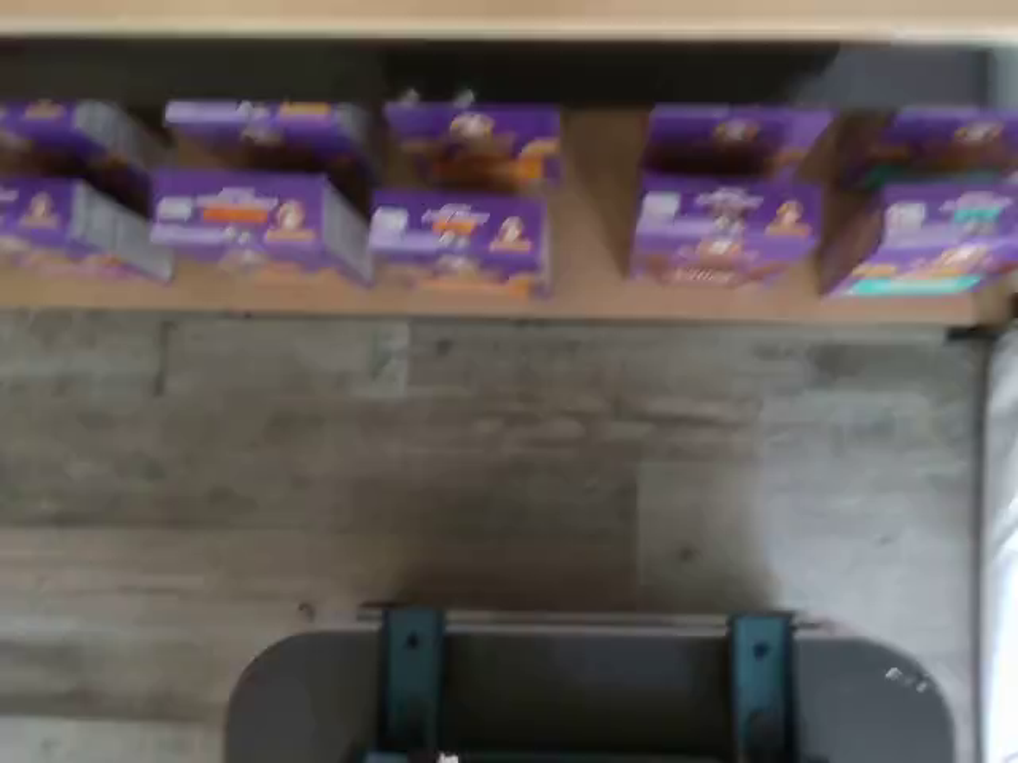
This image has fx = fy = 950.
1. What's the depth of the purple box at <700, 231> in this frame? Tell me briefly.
Close to 73.7 centimeters.
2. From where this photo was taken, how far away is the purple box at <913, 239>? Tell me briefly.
About 73.1 centimeters from the camera.
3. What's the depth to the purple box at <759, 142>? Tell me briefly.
It's about 79.5 centimeters away.
